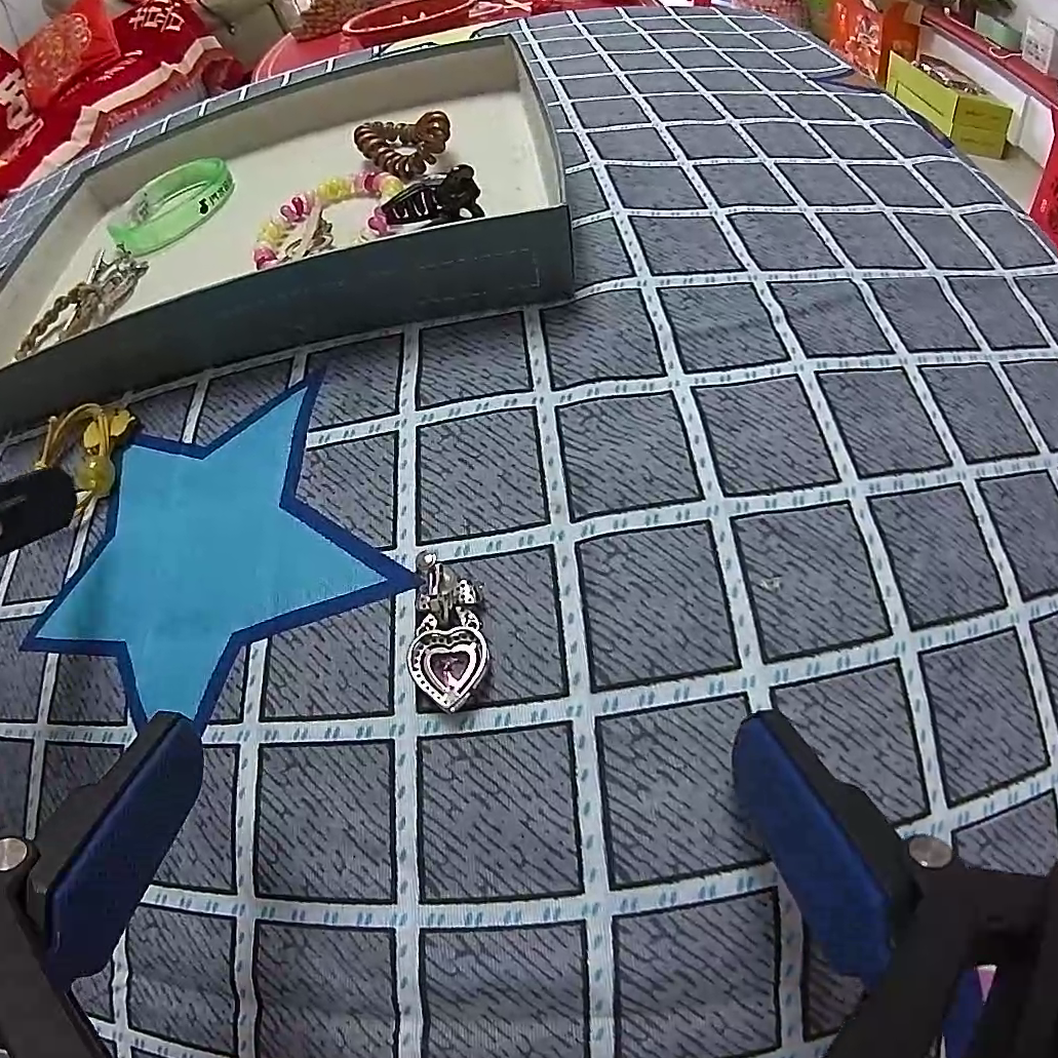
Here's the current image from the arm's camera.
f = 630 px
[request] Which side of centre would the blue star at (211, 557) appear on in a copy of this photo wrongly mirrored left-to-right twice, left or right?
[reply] left
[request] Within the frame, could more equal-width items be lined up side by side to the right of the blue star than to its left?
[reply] yes
